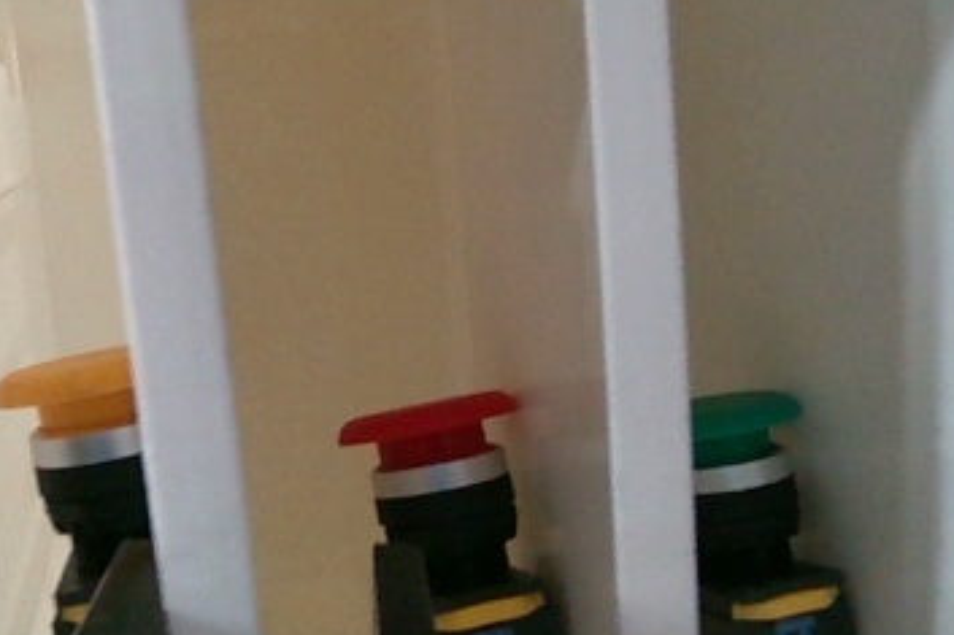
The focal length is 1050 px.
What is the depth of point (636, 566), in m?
0.160
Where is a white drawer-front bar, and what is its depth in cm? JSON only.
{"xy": [166, 260], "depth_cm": 12.9}
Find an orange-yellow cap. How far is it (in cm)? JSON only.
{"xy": [71, 390], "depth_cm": 19.0}
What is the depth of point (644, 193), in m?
0.152
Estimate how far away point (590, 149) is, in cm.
15.5
